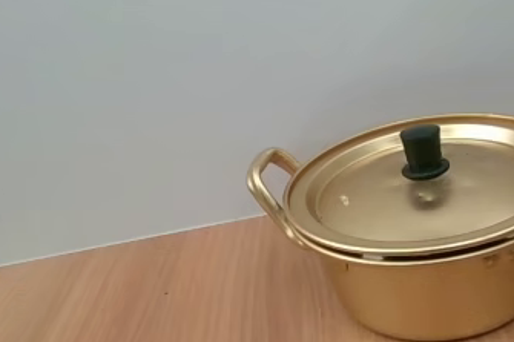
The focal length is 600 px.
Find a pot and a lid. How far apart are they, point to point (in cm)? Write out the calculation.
Pot: pixel (431, 218), depth ≈ 30.4 cm
Lid: pixel (454, 181), depth ≈ 32.9 cm
Gap across the image ≈ 2.7 cm
Depth gap = 32.9 − 30.4 = 2.5 cm
Distance = √(gap across the image² + depth gap²) = √(2.7² + 2.5²) = 3.7 cm
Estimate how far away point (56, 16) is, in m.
0.416
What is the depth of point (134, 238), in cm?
50.9
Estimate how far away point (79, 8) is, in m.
0.415
